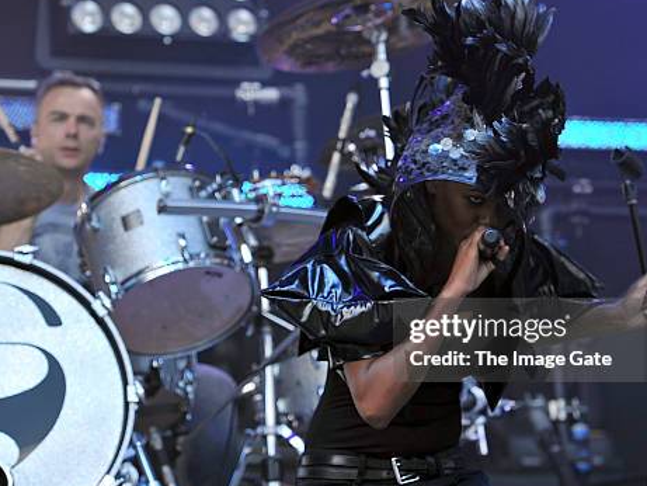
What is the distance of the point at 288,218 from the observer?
887cm

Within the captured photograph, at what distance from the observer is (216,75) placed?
14221 millimetres

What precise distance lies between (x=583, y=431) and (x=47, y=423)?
5565 mm

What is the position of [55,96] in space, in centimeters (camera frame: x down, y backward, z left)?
(-69, -1165, 126)

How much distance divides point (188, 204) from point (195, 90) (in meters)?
5.68

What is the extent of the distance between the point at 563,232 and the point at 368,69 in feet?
10.9

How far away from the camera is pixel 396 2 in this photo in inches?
399

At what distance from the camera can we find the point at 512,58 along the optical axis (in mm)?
6016

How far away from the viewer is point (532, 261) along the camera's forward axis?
662 cm

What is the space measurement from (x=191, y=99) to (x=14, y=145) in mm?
1344

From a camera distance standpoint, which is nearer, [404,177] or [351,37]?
[404,177]

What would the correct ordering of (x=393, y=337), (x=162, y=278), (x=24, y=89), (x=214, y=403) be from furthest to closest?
1. (x=24, y=89)
2. (x=214, y=403)
3. (x=162, y=278)
4. (x=393, y=337)

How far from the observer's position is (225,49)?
14.2m

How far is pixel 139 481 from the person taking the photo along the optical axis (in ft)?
30.3

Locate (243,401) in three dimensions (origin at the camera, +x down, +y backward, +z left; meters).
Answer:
(0.73, -11.47, 0.37)

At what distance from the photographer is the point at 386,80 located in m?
10.5

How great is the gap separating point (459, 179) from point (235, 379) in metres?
6.78

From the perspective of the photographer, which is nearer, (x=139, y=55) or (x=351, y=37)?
(x=351, y=37)

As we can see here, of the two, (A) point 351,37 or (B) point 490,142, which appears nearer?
(B) point 490,142

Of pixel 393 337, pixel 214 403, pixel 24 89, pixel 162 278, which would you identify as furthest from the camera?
pixel 24 89

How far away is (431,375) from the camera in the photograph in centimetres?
572

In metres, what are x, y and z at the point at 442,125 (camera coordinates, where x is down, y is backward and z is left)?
(-0.29, -6.07, -0.29)

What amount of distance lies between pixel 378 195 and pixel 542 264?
18.8 inches
